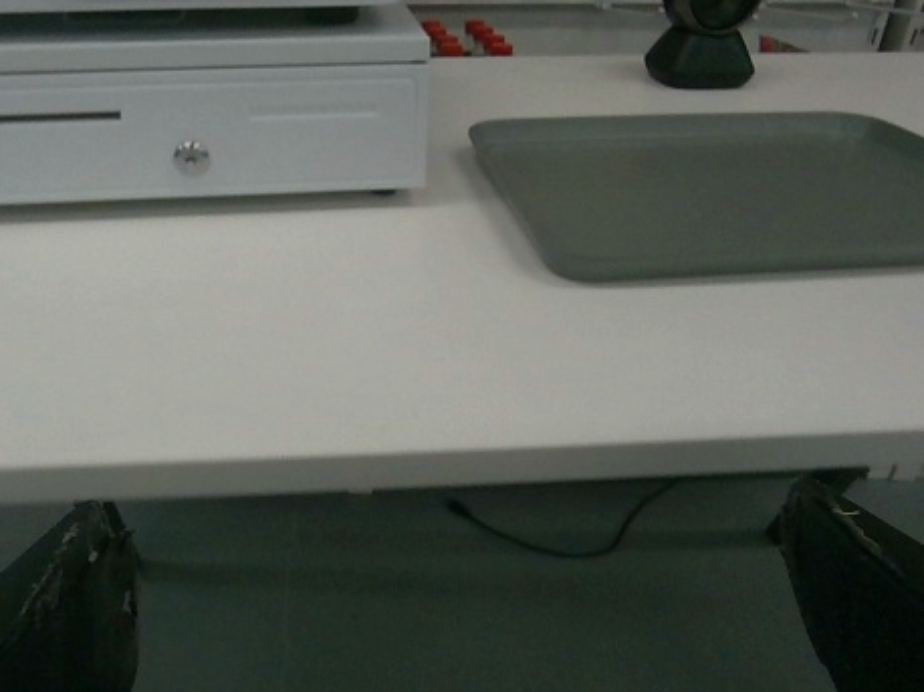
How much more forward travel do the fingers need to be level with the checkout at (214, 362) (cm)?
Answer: 25.6 cm in the pointing direction.
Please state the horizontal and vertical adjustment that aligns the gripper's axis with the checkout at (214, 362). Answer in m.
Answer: It's 0.081 m to the left and 0.140 m down in the gripper's frame.
